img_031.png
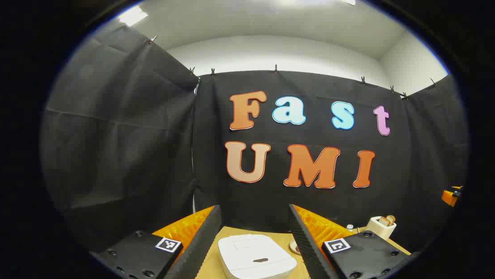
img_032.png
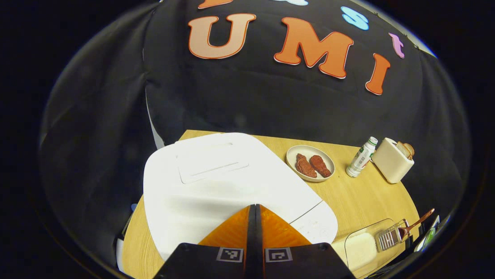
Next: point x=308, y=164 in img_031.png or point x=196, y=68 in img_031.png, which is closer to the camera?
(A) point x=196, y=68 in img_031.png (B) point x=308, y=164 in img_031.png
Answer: B
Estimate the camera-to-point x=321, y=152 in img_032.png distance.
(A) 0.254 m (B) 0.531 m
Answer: B
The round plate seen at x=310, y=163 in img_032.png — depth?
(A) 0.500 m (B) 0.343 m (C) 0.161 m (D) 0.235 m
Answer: A
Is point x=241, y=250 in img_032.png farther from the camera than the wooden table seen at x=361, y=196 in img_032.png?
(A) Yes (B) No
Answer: B
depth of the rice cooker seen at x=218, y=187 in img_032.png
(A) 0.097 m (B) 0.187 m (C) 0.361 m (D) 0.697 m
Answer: B
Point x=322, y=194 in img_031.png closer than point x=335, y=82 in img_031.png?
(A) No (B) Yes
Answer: B
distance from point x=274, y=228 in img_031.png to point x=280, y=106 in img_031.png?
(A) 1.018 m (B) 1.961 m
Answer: A
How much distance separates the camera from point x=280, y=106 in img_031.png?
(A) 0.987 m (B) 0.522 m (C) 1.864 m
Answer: A
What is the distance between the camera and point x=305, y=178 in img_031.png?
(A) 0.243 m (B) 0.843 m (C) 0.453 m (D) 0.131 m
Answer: B
